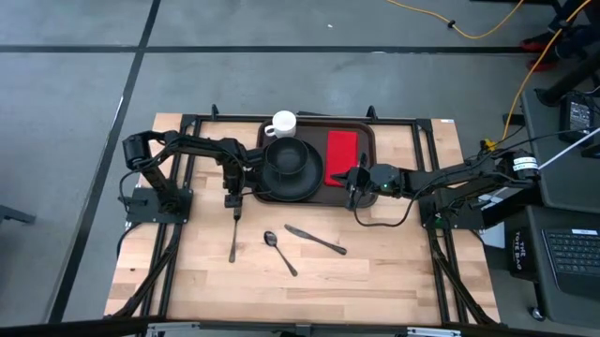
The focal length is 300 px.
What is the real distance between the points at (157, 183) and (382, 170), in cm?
62.0
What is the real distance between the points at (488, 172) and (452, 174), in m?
0.081
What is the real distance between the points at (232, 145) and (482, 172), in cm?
64.5
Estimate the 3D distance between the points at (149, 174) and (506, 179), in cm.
87.3
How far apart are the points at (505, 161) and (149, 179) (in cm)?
90.8
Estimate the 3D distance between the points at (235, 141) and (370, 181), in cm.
40.9
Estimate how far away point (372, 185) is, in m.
0.862
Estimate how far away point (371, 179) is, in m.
0.865
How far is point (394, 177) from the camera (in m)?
0.786
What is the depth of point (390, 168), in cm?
78.2
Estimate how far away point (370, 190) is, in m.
0.872
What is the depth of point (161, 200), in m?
0.901
